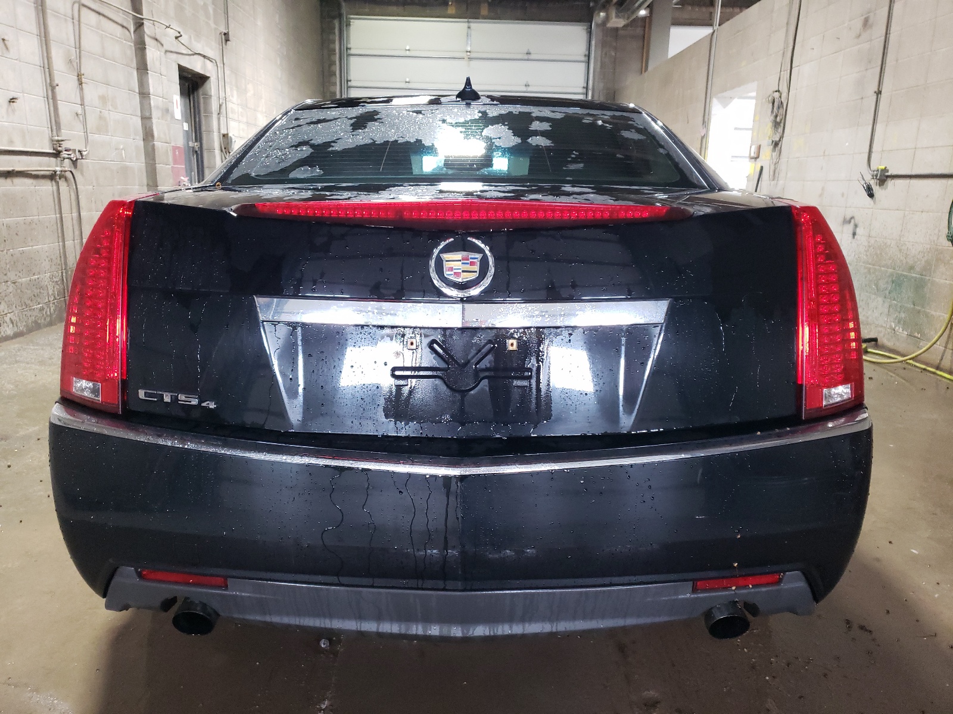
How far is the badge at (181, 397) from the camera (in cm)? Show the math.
Opposite edges: (138, 393), (215, 403)
Real size ≈ 14.8 cm
Size in pixels = √((215 − 138)² + (403 − 393)²) = 78 px
Focal length ≈ 720 px
Depth = focal length × real size / size in pixels = 720 × 14.8 / 78 = 136.6 cm
